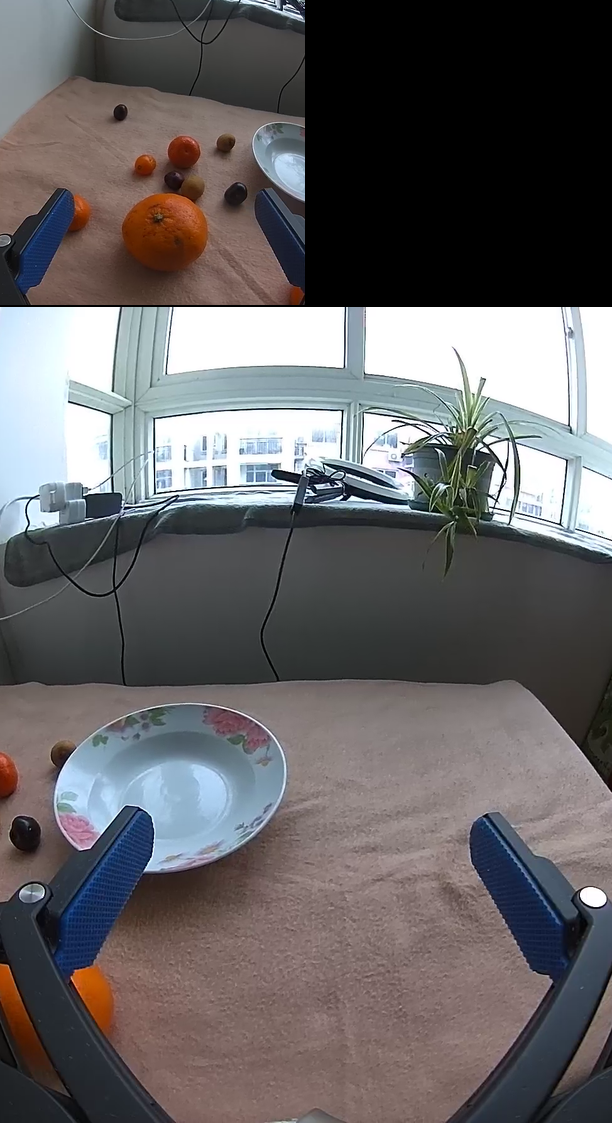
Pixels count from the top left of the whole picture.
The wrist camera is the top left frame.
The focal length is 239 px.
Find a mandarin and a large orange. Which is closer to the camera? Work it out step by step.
Mandarin: pixel (184, 151), depth ≈ 29.3 cm
Large orange: pixel (164, 231), depth ≈ 17.2 cm
Depths: 17.2 < 29.3
Answer: large orange
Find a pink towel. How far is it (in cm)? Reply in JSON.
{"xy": [99, 300], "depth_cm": 15.2}
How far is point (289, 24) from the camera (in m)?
0.477
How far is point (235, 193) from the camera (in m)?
0.251
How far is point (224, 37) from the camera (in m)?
0.523
